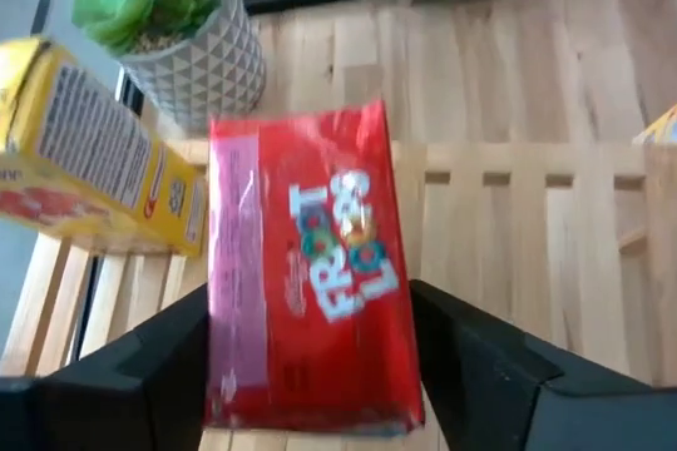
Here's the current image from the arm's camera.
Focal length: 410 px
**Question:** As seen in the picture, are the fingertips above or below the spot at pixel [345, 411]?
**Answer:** The fingertips appear above the spot at pixel [345, 411] in the picture.

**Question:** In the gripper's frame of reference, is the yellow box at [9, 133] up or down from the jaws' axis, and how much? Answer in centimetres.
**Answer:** You'd move 4.2 centimetres up.

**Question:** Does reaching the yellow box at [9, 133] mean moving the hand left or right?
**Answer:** It's left for the yellow box at [9, 133].

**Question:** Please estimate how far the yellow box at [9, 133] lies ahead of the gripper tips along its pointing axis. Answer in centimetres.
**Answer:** I'd say 2.1 centimetres.

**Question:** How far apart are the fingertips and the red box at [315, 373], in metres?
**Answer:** About 0.033 metres.

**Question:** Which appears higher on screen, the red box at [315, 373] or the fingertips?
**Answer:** In the image, the fingertips appear higher than the red box at [315, 373].

